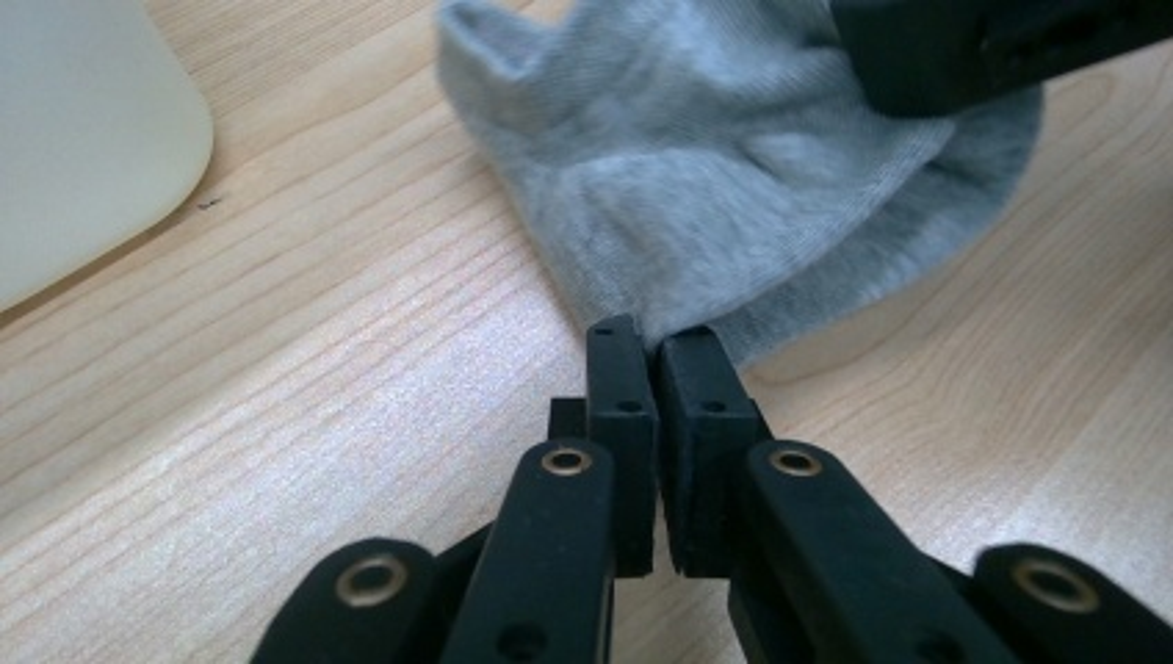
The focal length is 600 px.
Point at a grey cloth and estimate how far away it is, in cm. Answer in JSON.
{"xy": [734, 203], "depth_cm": 9.7}
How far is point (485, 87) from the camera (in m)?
0.108
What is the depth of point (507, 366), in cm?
11.6
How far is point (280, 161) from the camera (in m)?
0.138
